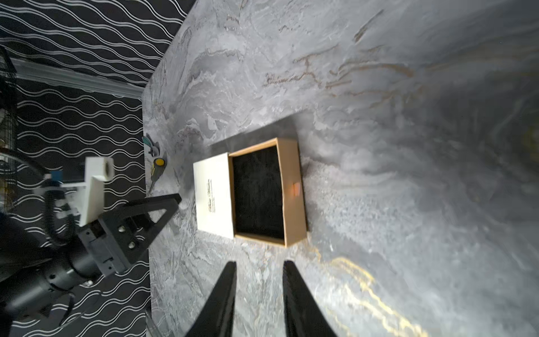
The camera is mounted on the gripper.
How far across, left or right, is the screwdriver from the jaws, in millimetres? No need to be exact. Tell me briefly.
=> I'd say 253 millimeters left.
How far in front of the tool tip does the screwdriver sit along the gripper's pointing direction, ignoring sideways offset, in millimetres? No need to be exact. Tell me briefly.
=> Estimated 353 millimeters.
